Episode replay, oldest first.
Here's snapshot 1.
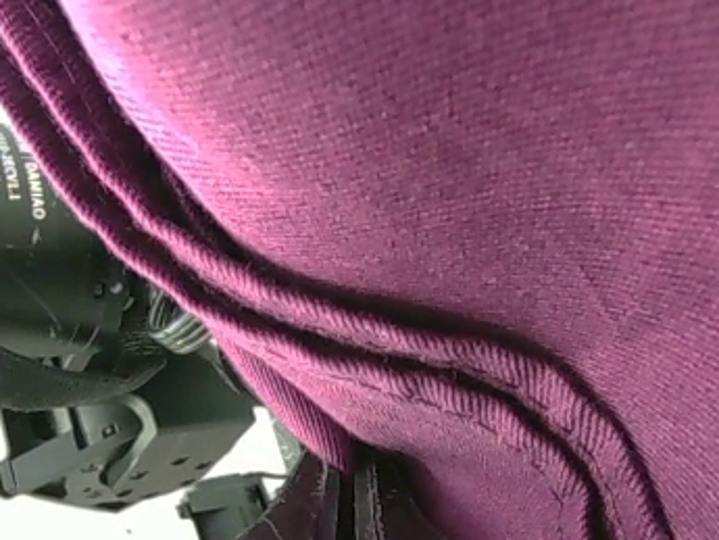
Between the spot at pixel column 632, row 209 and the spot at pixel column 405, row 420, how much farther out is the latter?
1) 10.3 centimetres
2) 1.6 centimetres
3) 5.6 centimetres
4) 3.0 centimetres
4
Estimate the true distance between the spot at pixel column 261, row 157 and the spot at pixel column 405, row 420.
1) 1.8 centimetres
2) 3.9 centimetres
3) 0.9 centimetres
2
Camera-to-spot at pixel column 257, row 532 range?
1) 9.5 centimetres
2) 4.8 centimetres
1
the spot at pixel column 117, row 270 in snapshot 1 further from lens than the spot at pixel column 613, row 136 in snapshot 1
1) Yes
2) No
1
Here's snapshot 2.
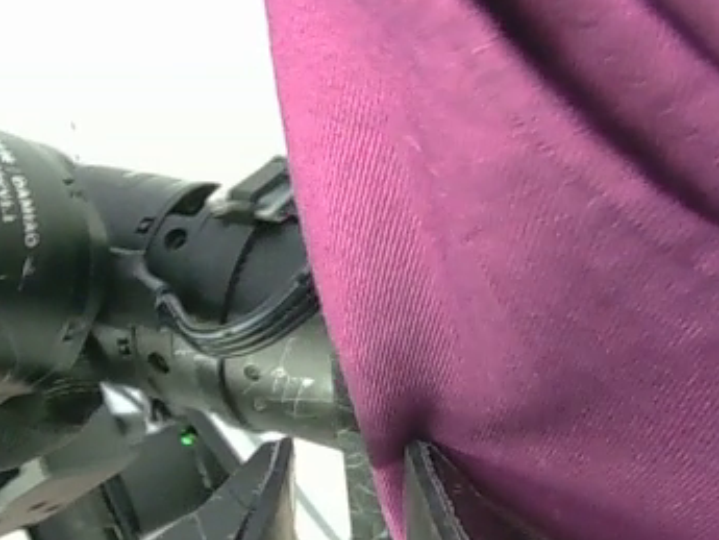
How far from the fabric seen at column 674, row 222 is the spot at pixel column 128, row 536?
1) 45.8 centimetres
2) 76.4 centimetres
1
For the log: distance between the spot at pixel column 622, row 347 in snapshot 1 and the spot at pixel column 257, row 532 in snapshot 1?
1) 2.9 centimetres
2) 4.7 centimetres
2
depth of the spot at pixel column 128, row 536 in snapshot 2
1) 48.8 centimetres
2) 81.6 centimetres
1
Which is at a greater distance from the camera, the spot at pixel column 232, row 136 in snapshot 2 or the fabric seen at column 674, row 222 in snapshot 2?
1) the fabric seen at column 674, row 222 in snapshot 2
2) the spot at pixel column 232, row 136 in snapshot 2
2
